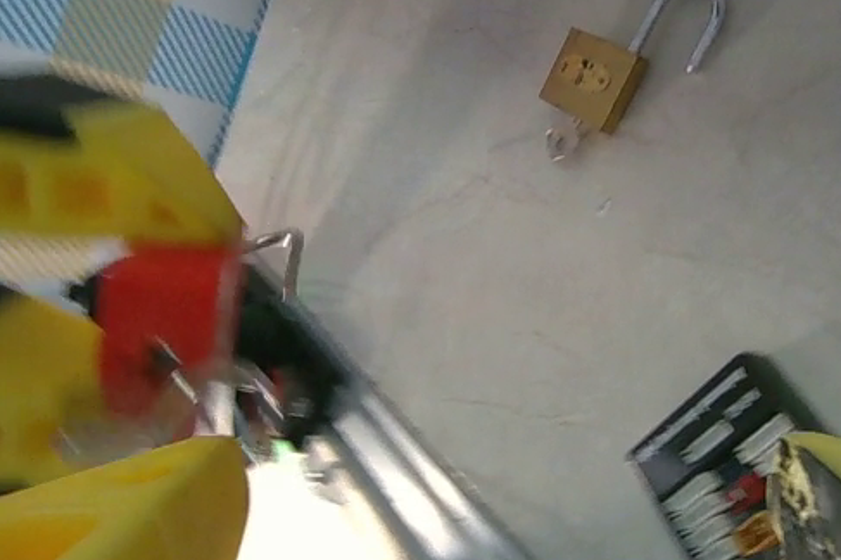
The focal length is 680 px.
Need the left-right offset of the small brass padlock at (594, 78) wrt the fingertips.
0.044 m to the right.
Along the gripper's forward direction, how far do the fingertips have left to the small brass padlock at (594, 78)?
0.251 m.
